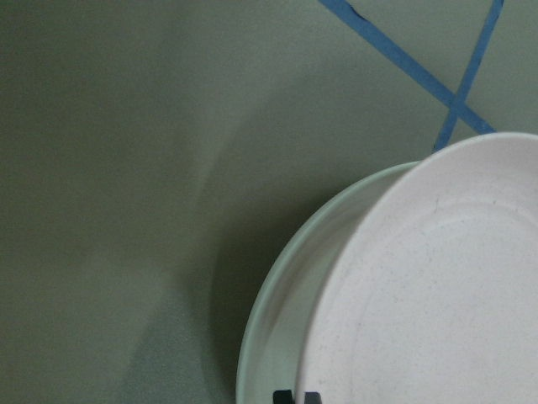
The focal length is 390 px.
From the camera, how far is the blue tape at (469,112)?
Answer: 0.251 m
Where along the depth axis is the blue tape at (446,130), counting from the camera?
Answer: 0.245 m
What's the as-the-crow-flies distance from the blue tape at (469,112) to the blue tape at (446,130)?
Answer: 0.022 m
